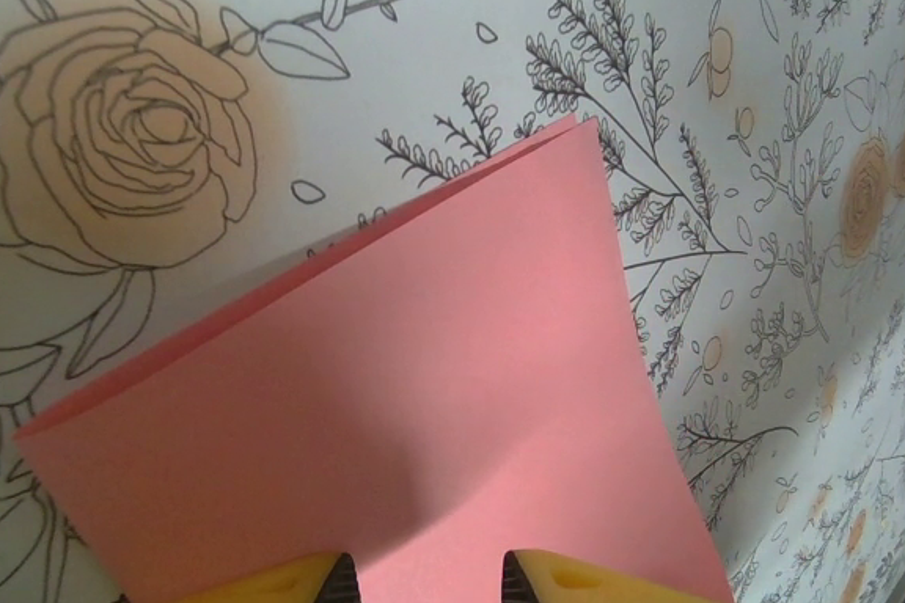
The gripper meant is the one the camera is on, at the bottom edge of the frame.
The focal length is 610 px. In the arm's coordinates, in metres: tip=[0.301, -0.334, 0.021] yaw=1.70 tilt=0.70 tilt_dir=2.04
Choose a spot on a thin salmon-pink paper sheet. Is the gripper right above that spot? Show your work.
Thin salmon-pink paper sheet: at (426, 405)
Spot straight below the gripper: (402, 558)
Error right in the image ≈ 0.005 m
Error up in the image ≈ 0.025 m
Image right, in the arm's axes = (cos(yaw), sin(yaw)) = (cos(1.70), sin(1.70)) = (-0.129, 0.992)
Image up, in the arm's axes = (-sin(yaw), cos(yaw)) = (-0.992, -0.129)
Move = error right × image right + error up × image up = 0.005 × (-0.129, 0.992) + 0.025 × (-0.992, -0.129) = (-0.025, 0.002) m
Goal = tip + move = (0.301, -0.334) + (-0.025, 0.002) = (0.276, -0.332) m
Length of the move = √((-0.025)² + 0.002²) = 0.025 m
Lined up (within 0.02 m)? 0.025 ≥ 0.02, so no
